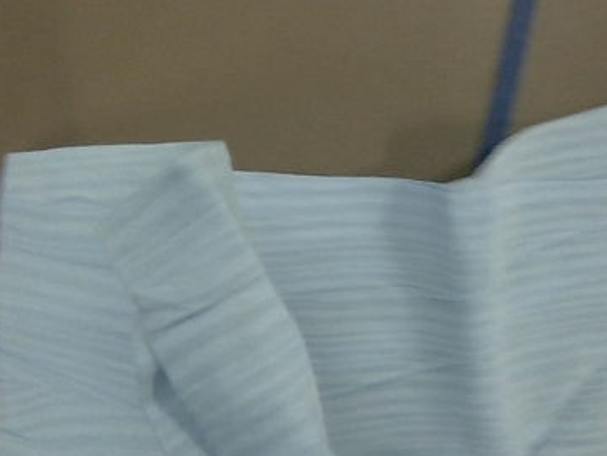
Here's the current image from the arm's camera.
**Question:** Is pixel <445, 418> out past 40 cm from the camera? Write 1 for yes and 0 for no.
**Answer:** 0

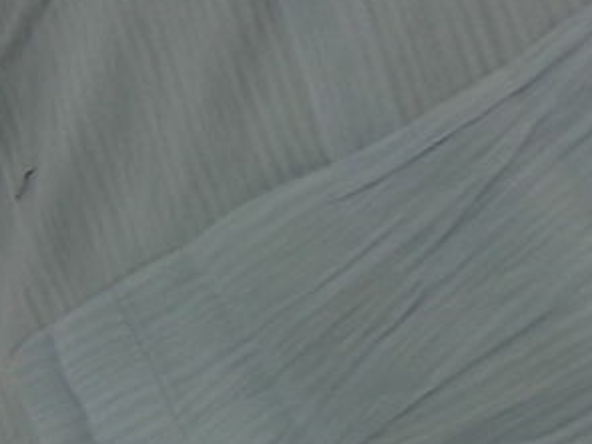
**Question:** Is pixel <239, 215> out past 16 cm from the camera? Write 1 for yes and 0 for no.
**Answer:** 1

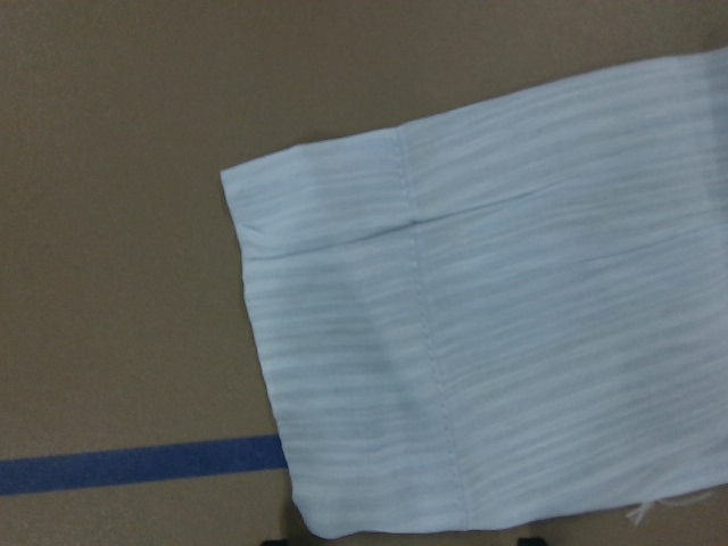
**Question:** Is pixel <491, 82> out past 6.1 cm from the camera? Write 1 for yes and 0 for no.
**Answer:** 1

